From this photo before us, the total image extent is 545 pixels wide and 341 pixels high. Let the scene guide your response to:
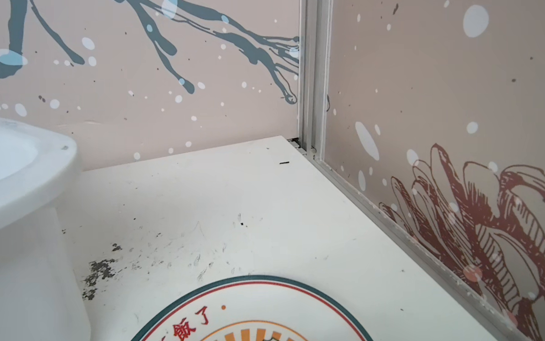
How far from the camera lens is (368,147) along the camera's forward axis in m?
0.434

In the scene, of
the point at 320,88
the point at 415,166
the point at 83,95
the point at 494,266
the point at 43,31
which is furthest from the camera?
the point at 320,88

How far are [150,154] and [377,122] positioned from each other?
13.67 inches

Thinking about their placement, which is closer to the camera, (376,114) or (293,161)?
(376,114)

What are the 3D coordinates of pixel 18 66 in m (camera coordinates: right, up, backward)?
(-0.314, 0.119, -0.403)

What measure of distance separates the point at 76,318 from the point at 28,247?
71 millimetres

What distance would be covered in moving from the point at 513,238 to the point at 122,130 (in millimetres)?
498

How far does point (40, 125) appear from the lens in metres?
0.432

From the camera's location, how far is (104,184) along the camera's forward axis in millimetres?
425

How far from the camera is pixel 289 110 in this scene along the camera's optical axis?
1.827 feet

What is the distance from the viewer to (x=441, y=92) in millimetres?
300

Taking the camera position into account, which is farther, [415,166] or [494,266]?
[415,166]

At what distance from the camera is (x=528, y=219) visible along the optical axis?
0.244 metres

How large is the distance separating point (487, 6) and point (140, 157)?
0.465 metres

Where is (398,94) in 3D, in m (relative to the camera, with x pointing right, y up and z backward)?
(0.149, 0.082, -0.357)

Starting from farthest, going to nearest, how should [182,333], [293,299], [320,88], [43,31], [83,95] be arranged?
[320,88], [83,95], [43,31], [293,299], [182,333]

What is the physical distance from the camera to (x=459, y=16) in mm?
267

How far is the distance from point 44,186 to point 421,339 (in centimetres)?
25.5

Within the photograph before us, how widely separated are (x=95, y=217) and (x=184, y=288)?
163 millimetres

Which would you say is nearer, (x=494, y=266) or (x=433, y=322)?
(x=433, y=322)

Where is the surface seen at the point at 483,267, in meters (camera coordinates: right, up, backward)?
(0.214, -0.092, -0.295)

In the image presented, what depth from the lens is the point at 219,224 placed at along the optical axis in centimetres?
34.5

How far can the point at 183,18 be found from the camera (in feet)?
1.460
